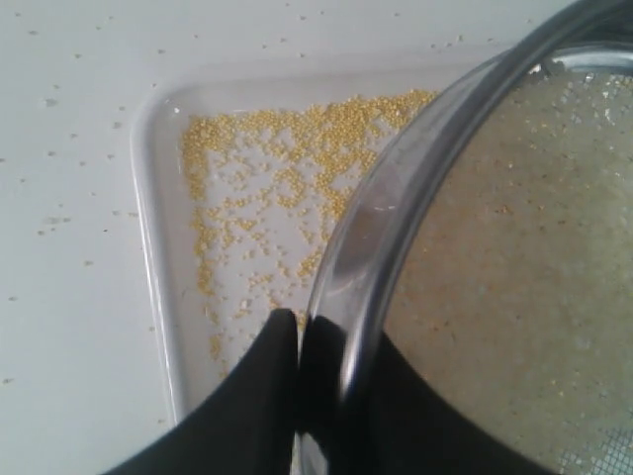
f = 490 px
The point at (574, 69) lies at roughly 13.6 centimeters from the camera.
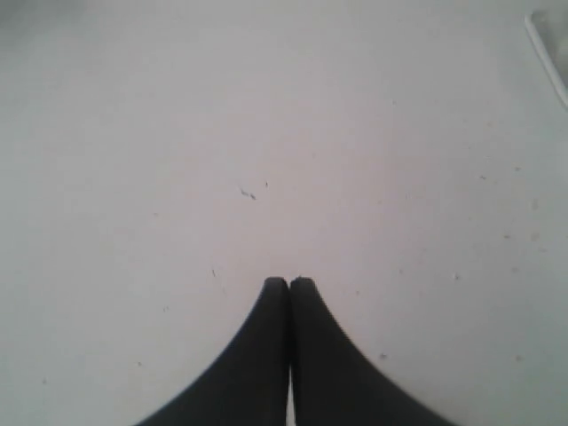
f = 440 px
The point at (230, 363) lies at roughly 7.7 centimeters from the camera.
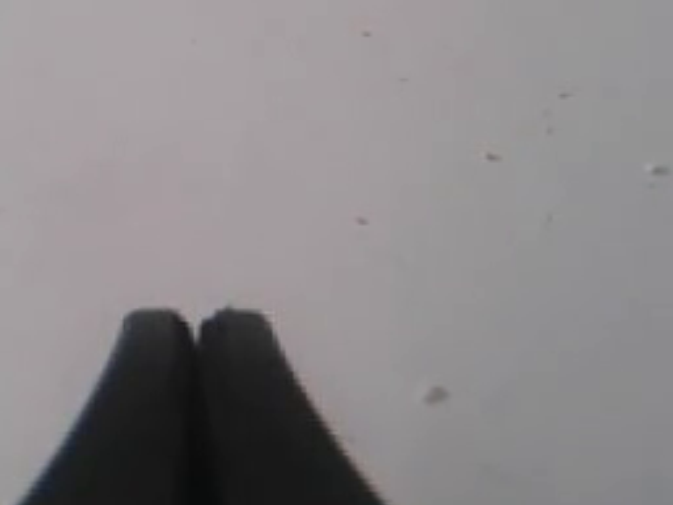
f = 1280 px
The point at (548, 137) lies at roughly 27.4 centimeters from the camera.
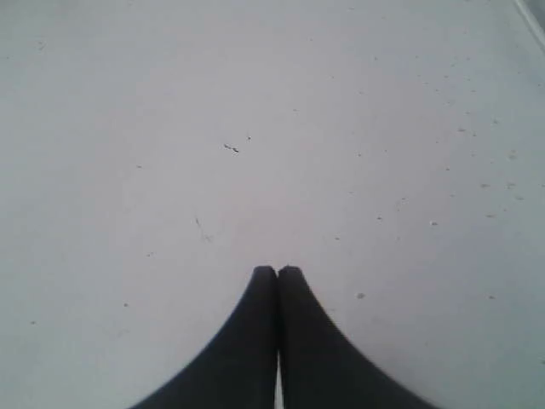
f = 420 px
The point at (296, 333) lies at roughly 8.2 centimeters from the camera.
